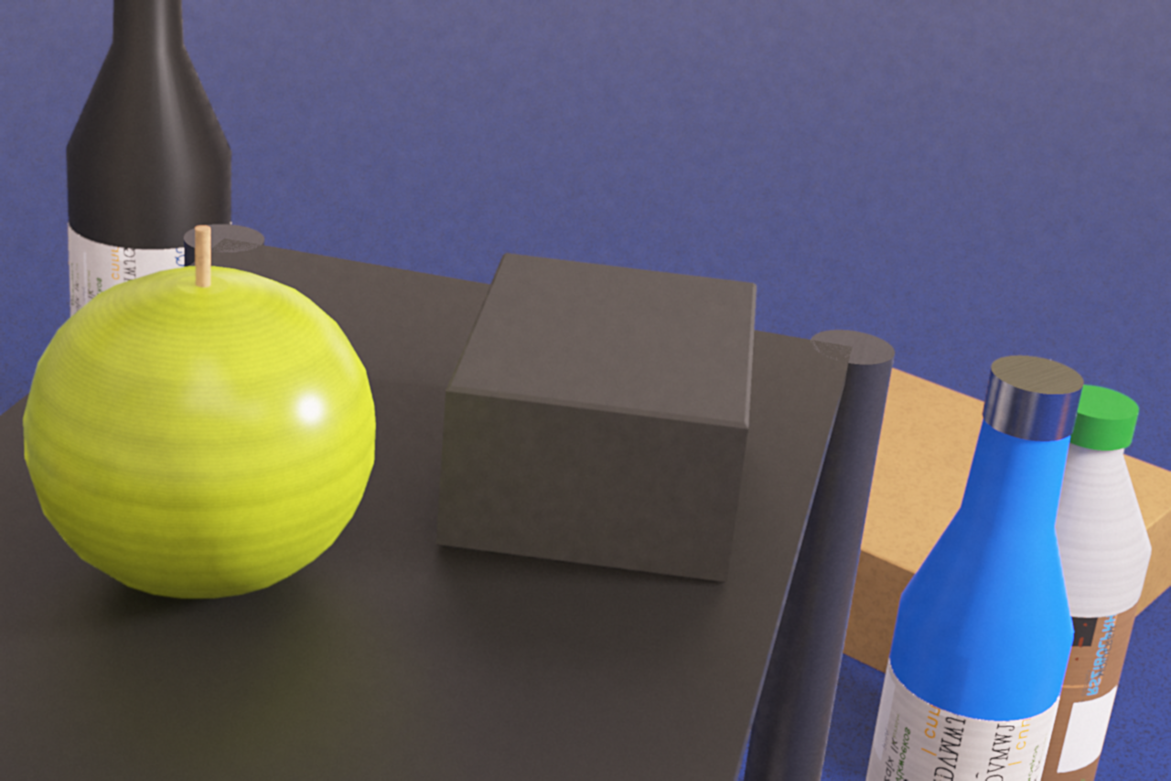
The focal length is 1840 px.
The box at pixel <600, 418> appears at a camera distance of 13.1 inches.
A string stretched from the box at pixel <600, 418> to the bottle at pixel <988, 601> would measure 12.4 inches.
By my estimate, the bottle at pixel <988, 601> is 24.1 inches from the camera.
Relative to the spot at pixel <491, 683>, the spot at pixel <164, 5> is further back by 20.3 inches.
